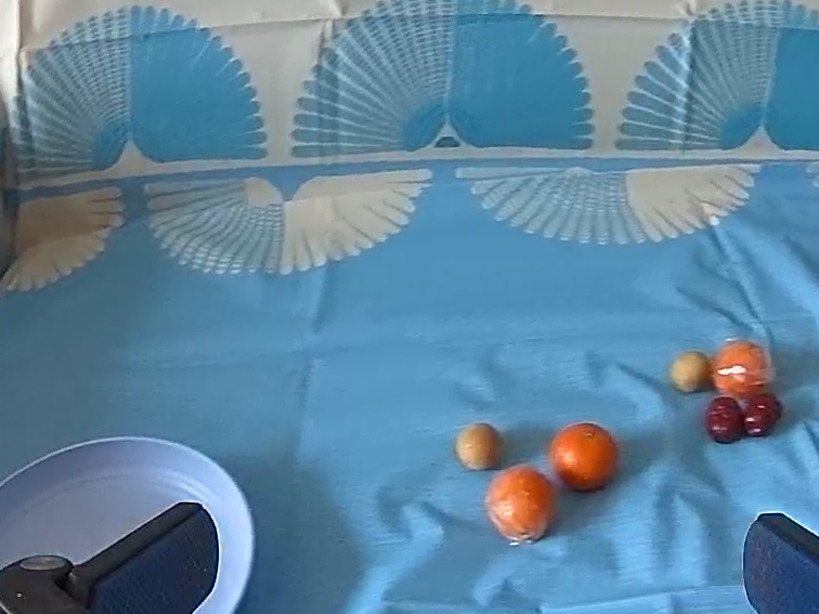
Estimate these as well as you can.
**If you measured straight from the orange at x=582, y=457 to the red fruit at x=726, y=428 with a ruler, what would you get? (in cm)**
About 9.3 centimetres.

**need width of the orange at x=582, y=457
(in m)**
About 0.038 metres.

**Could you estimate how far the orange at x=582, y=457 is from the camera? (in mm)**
About 438 millimetres.

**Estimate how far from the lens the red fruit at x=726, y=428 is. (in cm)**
About 46.2 centimetres.

